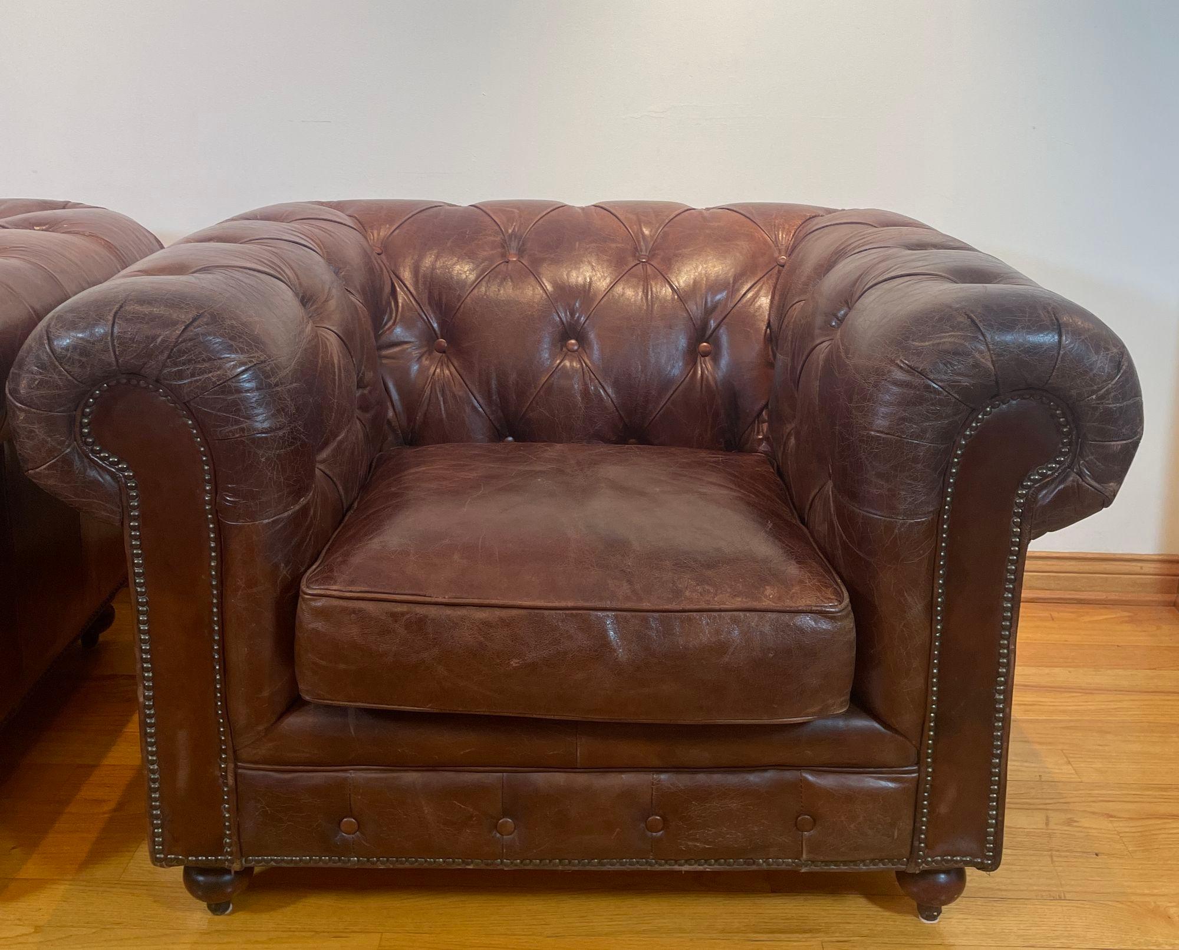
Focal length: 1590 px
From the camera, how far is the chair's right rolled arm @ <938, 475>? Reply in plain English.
Looks like 154 cm.
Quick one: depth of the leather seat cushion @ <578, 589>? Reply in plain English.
155 cm or so.
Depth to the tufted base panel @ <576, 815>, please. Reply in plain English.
Around 163 cm.
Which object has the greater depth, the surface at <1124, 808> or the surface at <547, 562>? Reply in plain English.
The surface at <1124, 808> is further.
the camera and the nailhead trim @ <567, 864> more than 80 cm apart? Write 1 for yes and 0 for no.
1
